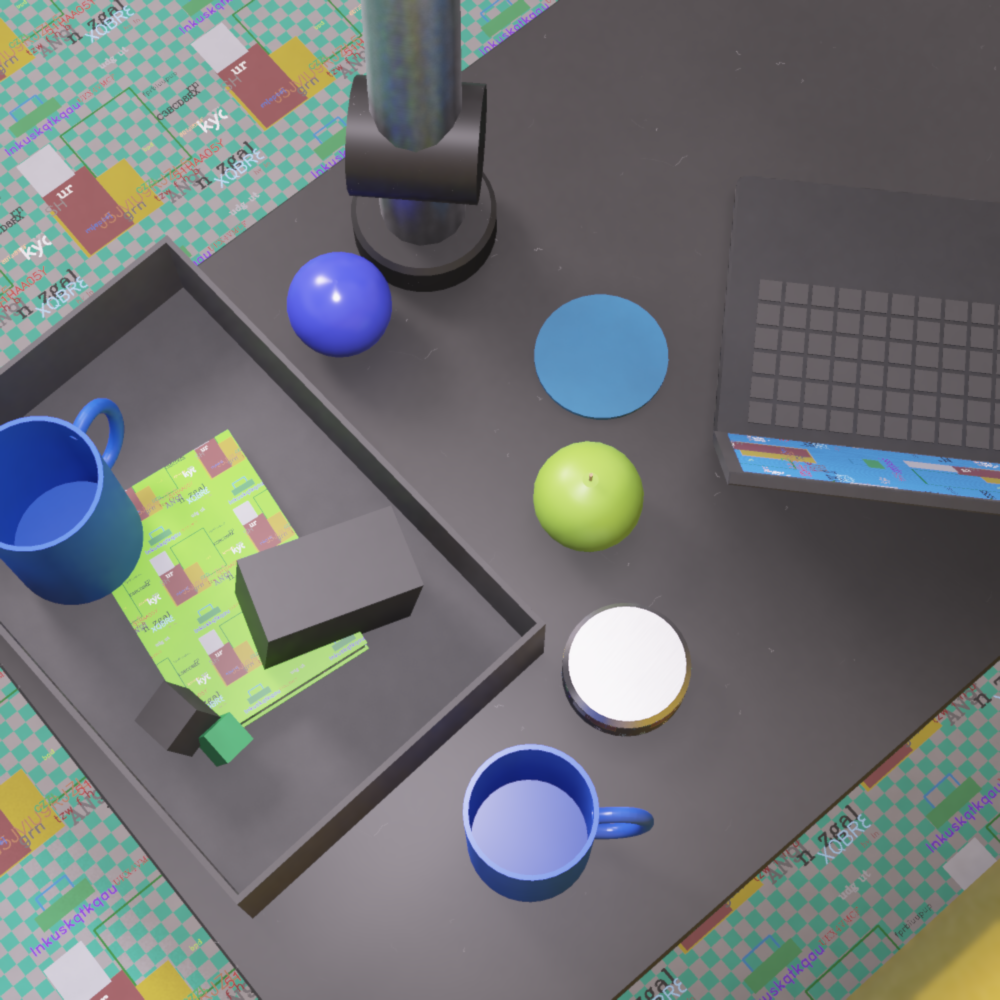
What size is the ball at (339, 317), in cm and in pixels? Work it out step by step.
Physical size: about 7.2 cm
Endpoints: (339, 252), (339, 356)
Apparent size = 356 - 252 = 104 px
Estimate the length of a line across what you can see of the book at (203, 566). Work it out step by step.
Physical size: about 18.6 cm
Endpoints: (146, 478), (289, 697)
Apparent size = sqrt((289 - 146)^2 + (697 - 478)^2) = 262 px
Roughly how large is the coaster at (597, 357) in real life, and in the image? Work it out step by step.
Physical size: about 9.5 cm
Endpoints: (534, 357), (667, 357)
Apparent size = 667 - 534 = 133 px
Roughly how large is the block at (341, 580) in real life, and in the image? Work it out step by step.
Physical size: about 11.7 cm
Endpoints: (244, 617), (411, 555)
Apparent size = sqrt((411 - 244)^2 + (617 - 555)^2) = 178 px
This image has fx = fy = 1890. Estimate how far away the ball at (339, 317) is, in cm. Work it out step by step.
Distance from the camera = focal length * physical size / apparent size = 1890 * 7.2 / 104 = 130.8 cm
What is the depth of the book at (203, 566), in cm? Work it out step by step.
Distance from the camera = focal length * physical size / apparent size = 1890 * 18.6 / 262 = 134.2 cm
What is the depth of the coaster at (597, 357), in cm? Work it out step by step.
Distance from the camera = focal length * physical size / apparent size = 1890 * 9.5 / 133 = 135.0 cm
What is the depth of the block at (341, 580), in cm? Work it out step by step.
Distance from the camera = focal length * physical size / apparent size = 1890 * 11.7 / 178 = 124.2 cm
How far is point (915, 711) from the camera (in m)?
1.27
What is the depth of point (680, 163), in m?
1.40
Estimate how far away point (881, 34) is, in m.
1.44
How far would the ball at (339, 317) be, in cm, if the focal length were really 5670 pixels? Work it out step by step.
Distance from the camera = focal length * physical size / apparent size = 5670 * 7.2 / 104 = 392.5 cm
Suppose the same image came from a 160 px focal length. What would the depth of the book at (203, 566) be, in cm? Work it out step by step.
Distance from the camera = focal length * physical size / apparent size = 160 * 18.6 / 262 = 11.4 cm
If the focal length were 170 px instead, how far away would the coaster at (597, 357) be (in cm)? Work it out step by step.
Distance from the camera = focal length * physical size / apparent size = 170 * 9.5 / 133 = 12.1 cm
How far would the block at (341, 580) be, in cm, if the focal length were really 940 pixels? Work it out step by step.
Distance from the camera = focal length * physical size / apparent size = 940 * 11.7 / 178 = 61.8 cm
